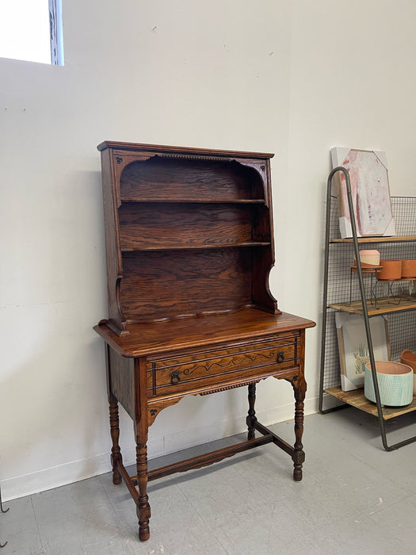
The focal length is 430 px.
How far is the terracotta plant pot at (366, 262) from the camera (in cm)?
267.6
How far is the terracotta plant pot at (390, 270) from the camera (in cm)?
273.0
